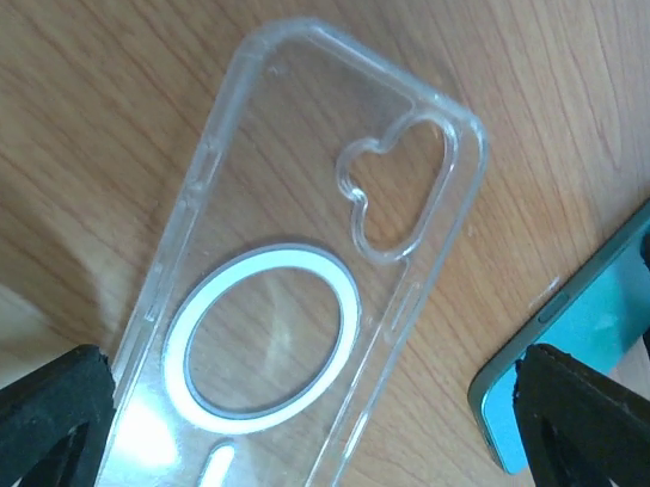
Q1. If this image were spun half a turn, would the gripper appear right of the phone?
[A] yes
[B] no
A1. A

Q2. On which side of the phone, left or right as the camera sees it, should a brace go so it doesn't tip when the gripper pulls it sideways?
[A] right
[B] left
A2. B

